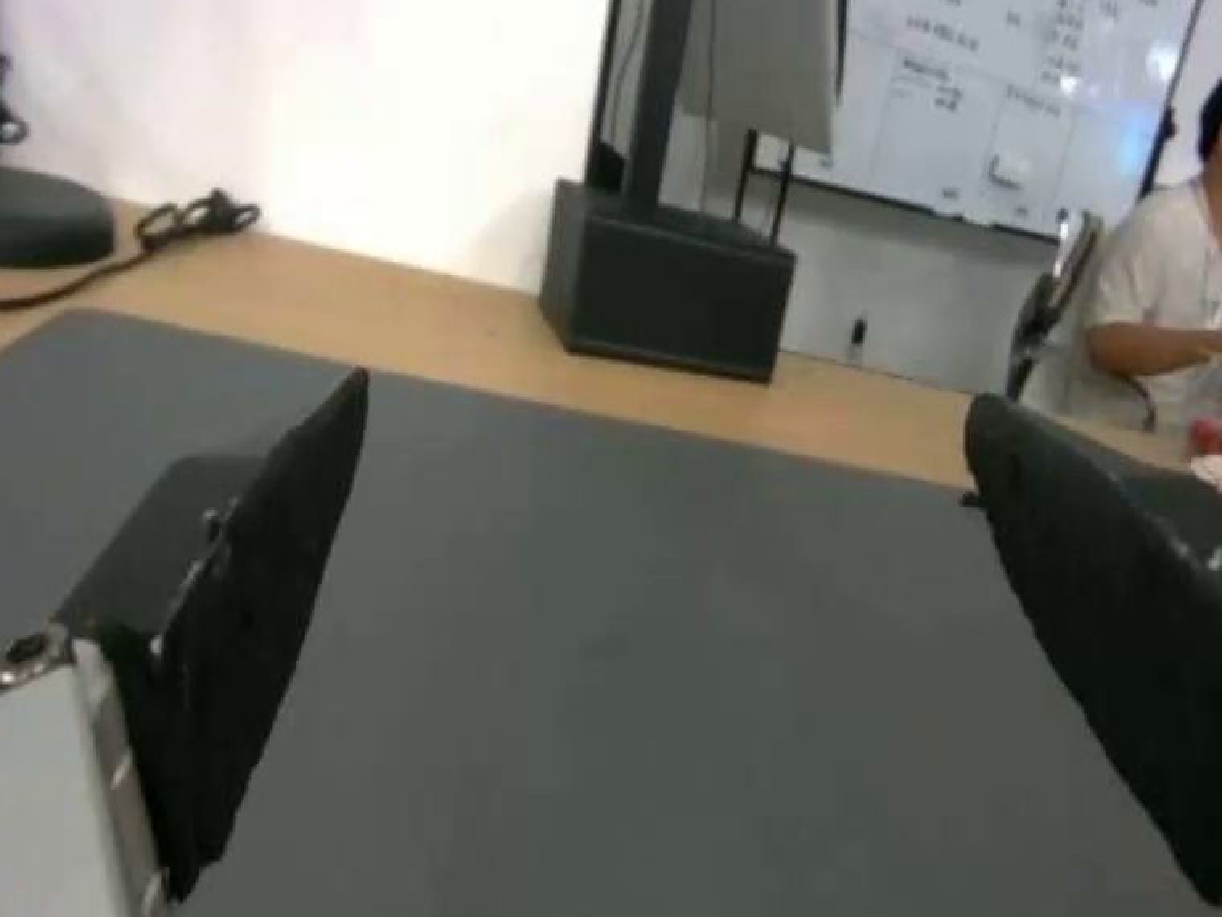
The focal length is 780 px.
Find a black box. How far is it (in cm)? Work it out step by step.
Location: (682, 290)
Opposite edges: (546, 261), (784, 309)
Size in the image = √((784 − 546)² + (309 − 261)²) = 243 px
Real size ≈ 22.2 cm
Distance from the camera = focal length × real size ÷ size in the image = 780 × 22.2 ÷ 243 = 71.3 cm
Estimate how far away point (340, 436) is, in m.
0.120
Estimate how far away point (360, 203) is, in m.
0.781
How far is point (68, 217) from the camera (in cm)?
59.3
